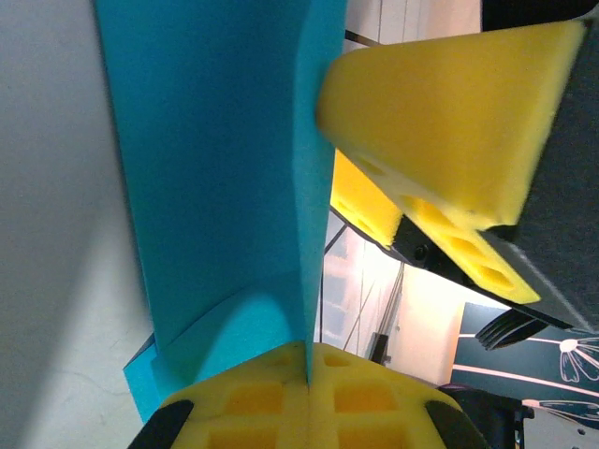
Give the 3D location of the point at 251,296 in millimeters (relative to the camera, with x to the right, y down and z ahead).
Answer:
(-13, 19, 100)

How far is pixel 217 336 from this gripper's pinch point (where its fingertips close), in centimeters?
2.3

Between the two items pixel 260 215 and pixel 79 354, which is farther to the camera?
pixel 260 215

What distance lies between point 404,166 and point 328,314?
0.535 ft

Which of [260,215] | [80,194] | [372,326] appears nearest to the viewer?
[80,194]

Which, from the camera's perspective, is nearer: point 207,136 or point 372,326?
point 207,136

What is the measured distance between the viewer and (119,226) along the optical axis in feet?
0.217

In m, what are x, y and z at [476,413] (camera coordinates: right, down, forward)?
(0.166, 0.174, 0.341)

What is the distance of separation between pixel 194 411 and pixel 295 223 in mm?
49

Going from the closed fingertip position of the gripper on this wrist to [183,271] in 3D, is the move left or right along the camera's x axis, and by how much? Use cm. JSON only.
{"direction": "left", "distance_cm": 2.6}

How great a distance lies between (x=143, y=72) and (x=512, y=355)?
0.755 metres

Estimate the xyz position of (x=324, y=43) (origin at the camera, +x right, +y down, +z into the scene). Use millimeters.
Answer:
(6, -39, 78)

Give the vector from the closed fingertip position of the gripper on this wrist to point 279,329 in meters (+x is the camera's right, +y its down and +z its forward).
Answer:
(-0.007, -0.004, 0.014)

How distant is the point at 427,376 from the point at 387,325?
0.929ft

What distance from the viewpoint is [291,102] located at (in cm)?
8.0

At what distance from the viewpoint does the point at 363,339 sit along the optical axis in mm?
345

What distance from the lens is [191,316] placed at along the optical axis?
8.8cm

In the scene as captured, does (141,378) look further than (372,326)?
No

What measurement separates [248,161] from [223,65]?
2.1 cm

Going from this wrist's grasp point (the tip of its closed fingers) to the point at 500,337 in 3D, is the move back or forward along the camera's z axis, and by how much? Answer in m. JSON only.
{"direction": "forward", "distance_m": 0.044}

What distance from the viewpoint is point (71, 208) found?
5.7 centimetres

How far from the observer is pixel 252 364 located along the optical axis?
78 millimetres

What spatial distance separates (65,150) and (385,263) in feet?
1.257

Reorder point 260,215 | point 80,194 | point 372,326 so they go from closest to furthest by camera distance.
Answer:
1. point 80,194
2. point 260,215
3. point 372,326

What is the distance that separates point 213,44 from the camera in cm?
6.7

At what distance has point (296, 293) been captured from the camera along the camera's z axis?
0.105m

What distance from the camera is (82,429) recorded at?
6.5cm
